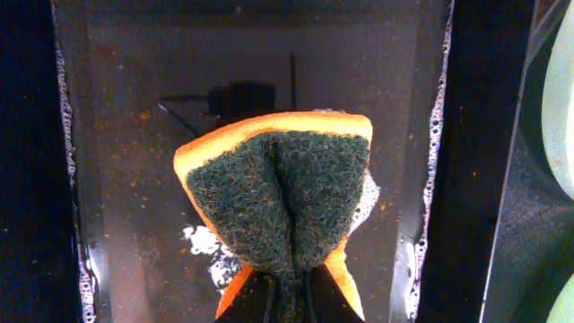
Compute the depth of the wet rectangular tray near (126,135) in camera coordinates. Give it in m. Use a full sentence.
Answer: The distance from the camera to the wet rectangular tray near (126,135) is 0.126 m.
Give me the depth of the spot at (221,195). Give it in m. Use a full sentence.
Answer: Measured from the camera, the spot at (221,195) is 0.077 m away.
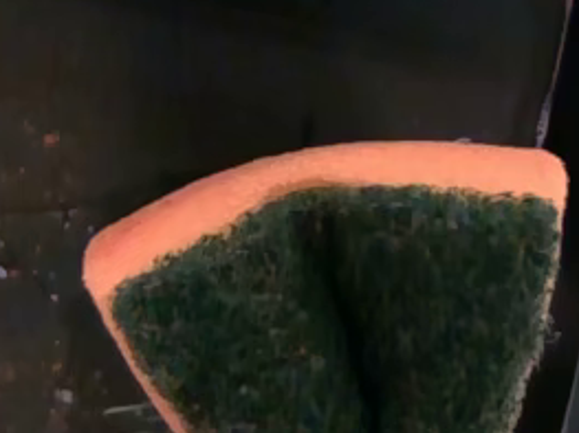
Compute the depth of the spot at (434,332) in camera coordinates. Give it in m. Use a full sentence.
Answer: The distance from the camera to the spot at (434,332) is 0.076 m.
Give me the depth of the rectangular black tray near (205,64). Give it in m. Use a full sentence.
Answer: Measured from the camera, the rectangular black tray near (205,64) is 0.206 m away.
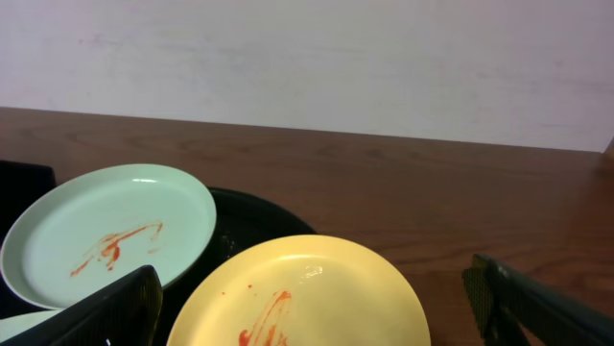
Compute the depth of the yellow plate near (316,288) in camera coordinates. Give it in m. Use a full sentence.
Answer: The distance from the camera to the yellow plate near (316,288) is 0.271 m.
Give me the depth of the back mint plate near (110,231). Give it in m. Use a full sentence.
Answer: Measured from the camera, the back mint plate near (110,231) is 0.316 m away.
